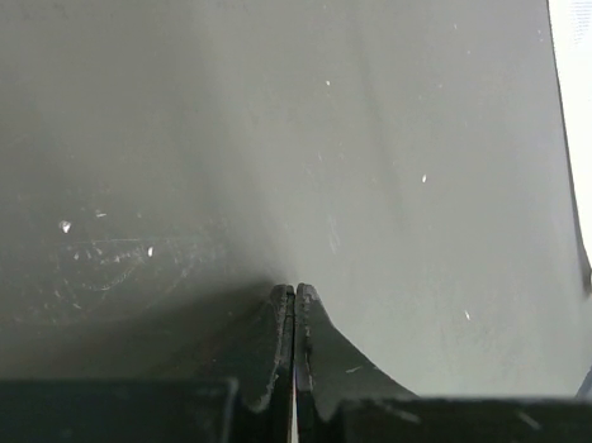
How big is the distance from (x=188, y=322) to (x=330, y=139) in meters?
0.08

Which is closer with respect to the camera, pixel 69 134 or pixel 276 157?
pixel 69 134

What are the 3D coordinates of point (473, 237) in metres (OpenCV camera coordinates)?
(0.087, 0.008, 0.243)

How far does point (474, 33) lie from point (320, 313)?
195mm

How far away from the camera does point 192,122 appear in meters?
0.13

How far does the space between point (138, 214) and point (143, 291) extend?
0.76 inches

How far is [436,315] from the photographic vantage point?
21.7cm

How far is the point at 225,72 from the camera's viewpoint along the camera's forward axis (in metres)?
0.14

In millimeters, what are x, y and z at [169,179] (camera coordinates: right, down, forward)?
(-33, -11, 129)

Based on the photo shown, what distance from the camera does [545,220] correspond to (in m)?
0.31

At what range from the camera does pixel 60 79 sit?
11.1 centimetres

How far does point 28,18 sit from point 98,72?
0.02 meters

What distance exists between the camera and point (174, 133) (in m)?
0.13

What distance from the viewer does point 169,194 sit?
129 millimetres

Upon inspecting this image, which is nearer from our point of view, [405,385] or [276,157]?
[276,157]

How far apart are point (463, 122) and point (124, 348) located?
18.9cm

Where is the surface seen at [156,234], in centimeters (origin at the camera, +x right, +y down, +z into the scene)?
(-3.6, 0.3, 12.6)

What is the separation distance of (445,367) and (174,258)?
0.15 m

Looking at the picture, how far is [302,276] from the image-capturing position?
161 millimetres

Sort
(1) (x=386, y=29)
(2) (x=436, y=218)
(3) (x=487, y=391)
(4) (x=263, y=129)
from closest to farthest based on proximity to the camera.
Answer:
(3) (x=487, y=391)
(4) (x=263, y=129)
(1) (x=386, y=29)
(2) (x=436, y=218)

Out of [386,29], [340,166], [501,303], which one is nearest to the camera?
[340,166]

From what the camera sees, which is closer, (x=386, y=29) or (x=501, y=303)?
(x=386, y=29)

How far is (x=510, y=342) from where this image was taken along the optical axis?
268mm
